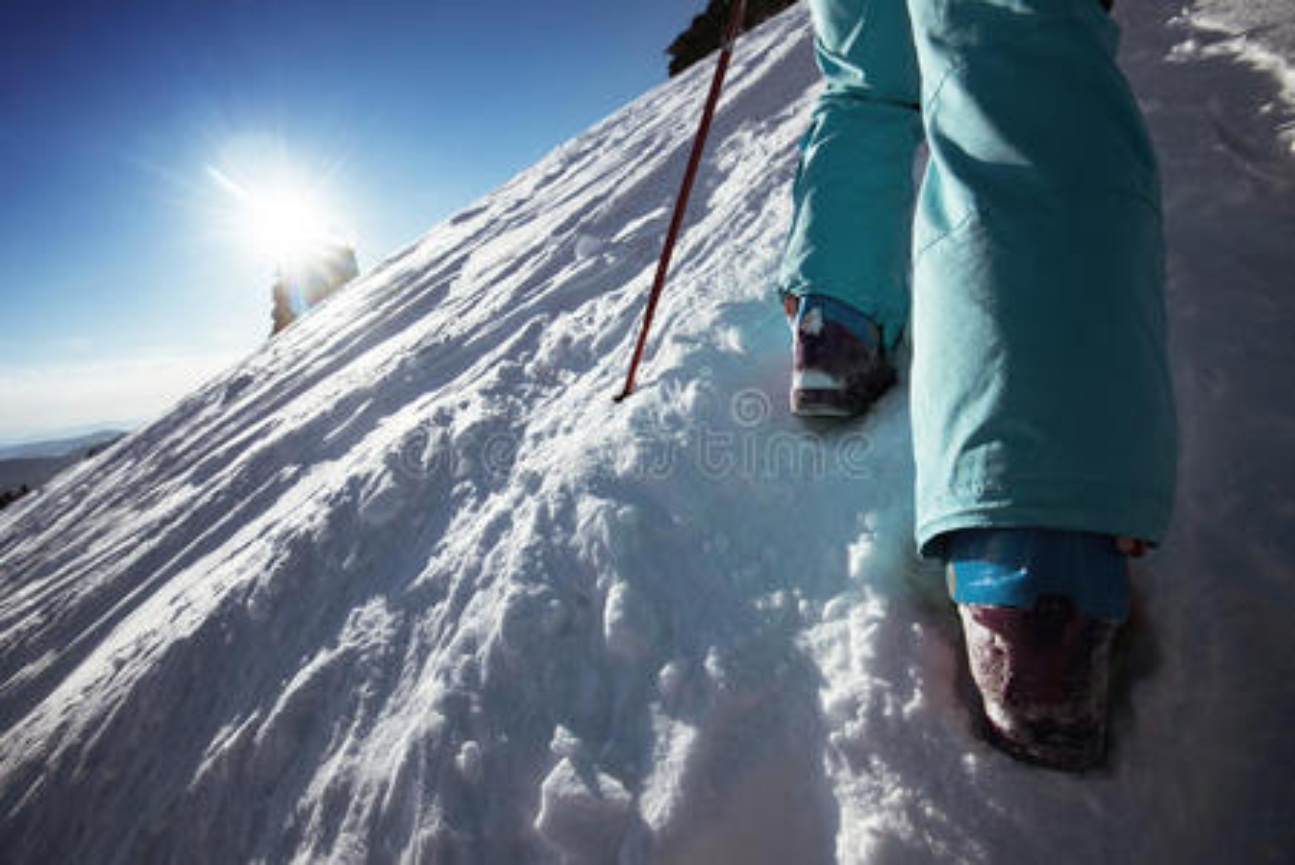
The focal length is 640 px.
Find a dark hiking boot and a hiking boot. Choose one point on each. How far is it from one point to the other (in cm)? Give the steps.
Dark hiking boot: pixel (1042, 679), depth ≈ 38.1 cm
Hiking boot: pixel (1039, 635), depth ≈ 37.4 cm
Difference in the image plane ≈ 2.9 cm
Depth difference = 38.1 - 37.4 = 0.7 cm
Straight-line distance = sqrt(difference in the image plane^2 + depth difference^2) = sqrt(2.9^2 + 0.7^2) = 3.0 cm
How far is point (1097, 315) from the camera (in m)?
0.362
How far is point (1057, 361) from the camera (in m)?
0.362
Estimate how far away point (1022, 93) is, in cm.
39.3
